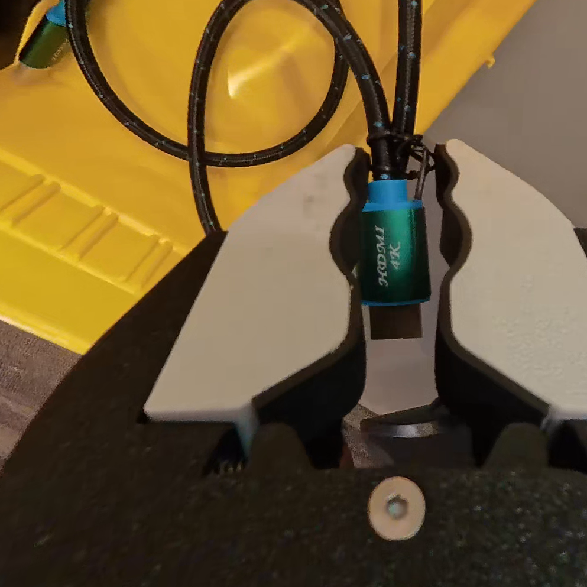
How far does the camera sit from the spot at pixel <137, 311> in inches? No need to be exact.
3 inches
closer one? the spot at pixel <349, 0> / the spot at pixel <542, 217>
the spot at pixel <542, 217>
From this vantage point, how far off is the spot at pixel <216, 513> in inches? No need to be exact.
2 inches
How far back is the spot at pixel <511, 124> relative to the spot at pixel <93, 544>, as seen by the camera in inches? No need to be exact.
5 inches
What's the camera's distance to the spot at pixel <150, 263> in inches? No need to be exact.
8 inches
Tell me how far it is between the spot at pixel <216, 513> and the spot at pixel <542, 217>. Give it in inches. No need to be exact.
3 inches
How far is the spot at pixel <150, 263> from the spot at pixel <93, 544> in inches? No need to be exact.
6 inches
